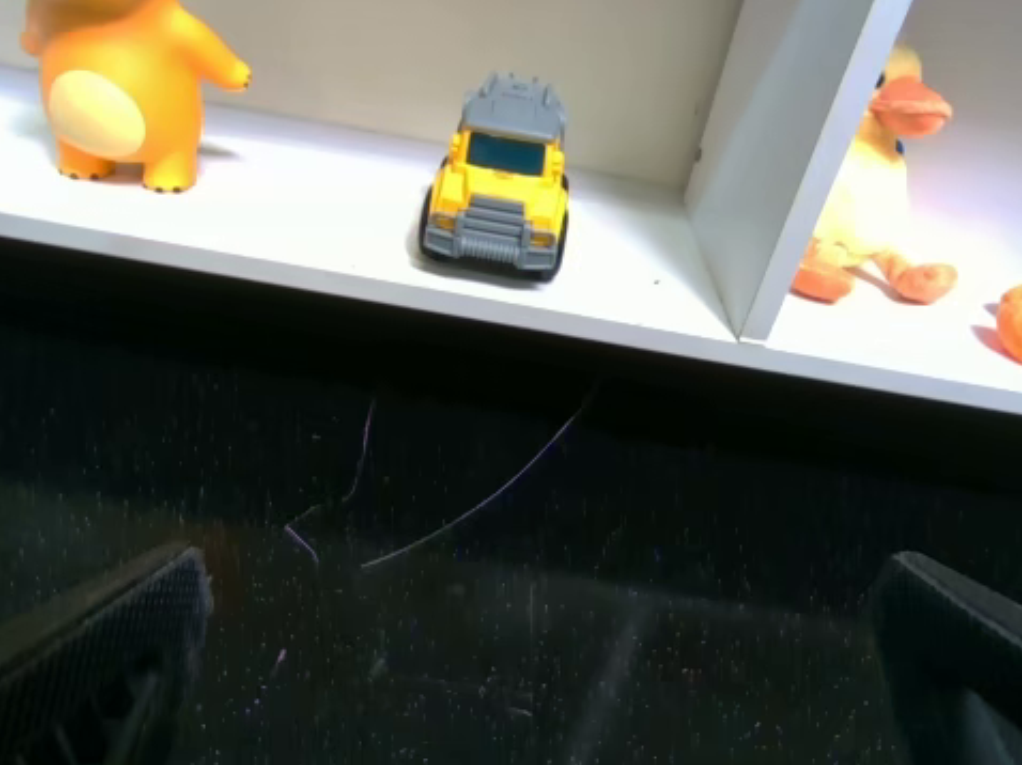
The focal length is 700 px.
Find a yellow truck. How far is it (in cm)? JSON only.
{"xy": [497, 208], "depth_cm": 28.3}
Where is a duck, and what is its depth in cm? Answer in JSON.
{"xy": [866, 212], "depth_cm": 33.9}
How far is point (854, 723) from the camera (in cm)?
25.9
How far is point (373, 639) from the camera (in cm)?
25.7
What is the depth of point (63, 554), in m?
0.266
